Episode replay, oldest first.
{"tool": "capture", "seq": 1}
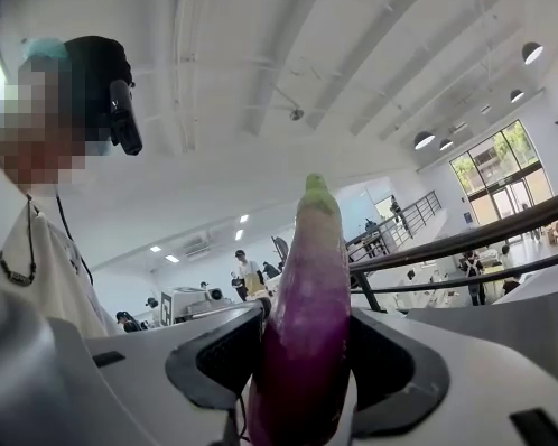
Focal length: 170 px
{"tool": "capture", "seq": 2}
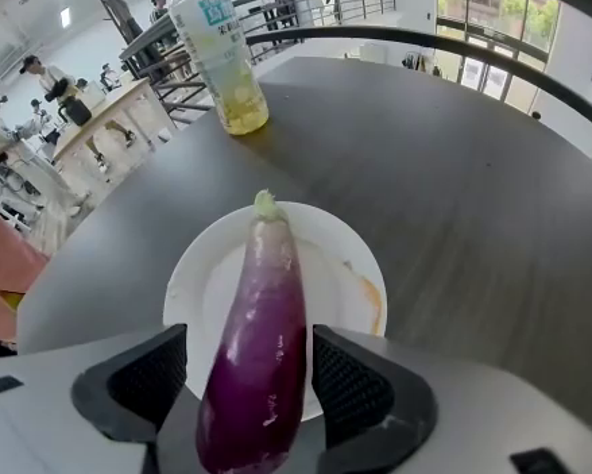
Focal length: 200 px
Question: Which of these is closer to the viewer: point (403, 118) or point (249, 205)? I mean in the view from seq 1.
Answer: point (249, 205)

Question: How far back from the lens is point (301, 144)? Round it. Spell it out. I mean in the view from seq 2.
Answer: twenty-three centimetres

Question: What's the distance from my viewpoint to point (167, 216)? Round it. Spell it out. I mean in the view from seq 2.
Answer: twenty centimetres

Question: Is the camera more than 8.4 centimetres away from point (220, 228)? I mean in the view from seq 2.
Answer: yes

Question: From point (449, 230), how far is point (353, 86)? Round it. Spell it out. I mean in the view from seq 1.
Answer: six hundred eighteen centimetres

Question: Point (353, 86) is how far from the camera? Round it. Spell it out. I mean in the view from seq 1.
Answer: two hundred sixty-seven centimetres

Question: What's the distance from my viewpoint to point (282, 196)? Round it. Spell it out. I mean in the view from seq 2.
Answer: twenty centimetres

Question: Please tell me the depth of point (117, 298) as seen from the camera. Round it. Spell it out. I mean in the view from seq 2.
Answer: fifteen centimetres

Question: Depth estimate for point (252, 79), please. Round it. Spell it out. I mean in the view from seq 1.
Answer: two hundred four centimetres

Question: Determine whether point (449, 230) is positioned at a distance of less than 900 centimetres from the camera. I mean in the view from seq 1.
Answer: yes

